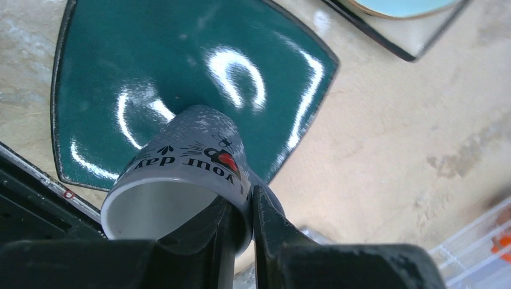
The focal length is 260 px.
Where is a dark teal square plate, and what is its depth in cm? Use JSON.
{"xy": [156, 56], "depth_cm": 16.6}
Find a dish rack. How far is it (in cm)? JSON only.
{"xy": [481, 263], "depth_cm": 72.4}
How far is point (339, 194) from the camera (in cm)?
34.4
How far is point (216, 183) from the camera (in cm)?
11.0
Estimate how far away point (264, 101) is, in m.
0.206
